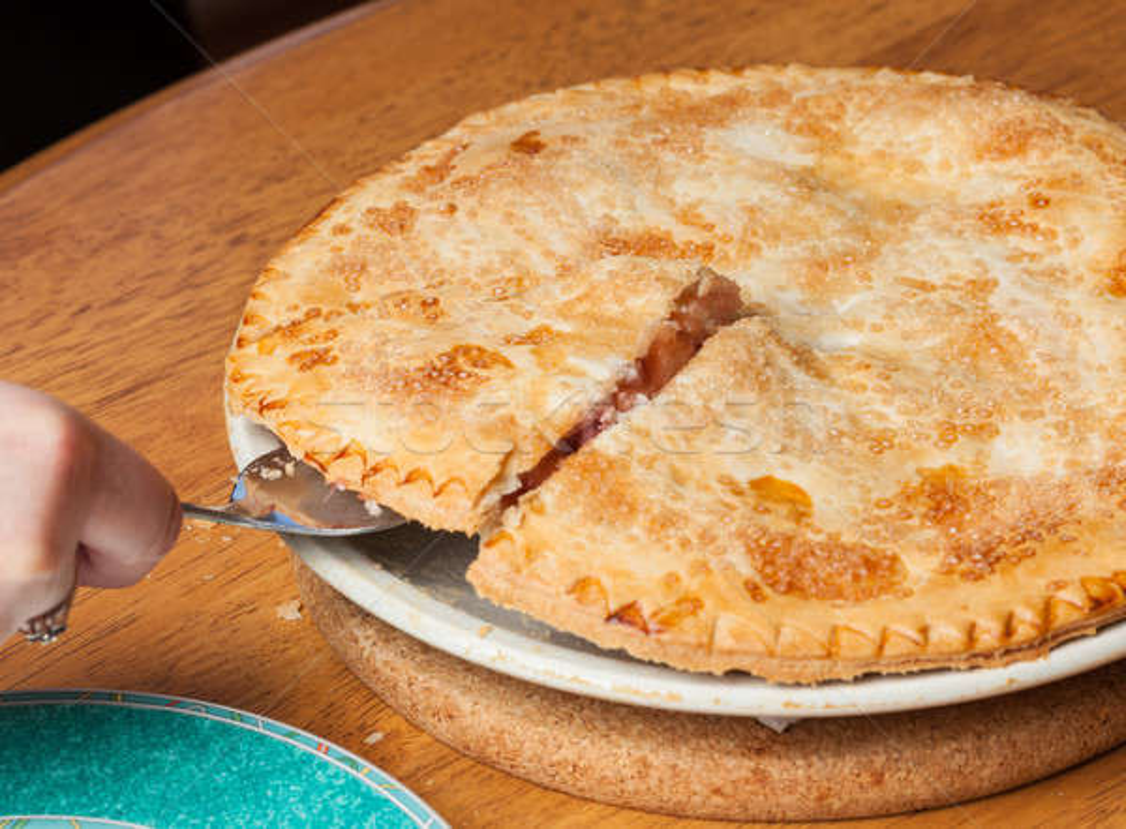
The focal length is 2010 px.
### i need the depth for the metal pie server at pixel <263, 509>
53.7 cm.

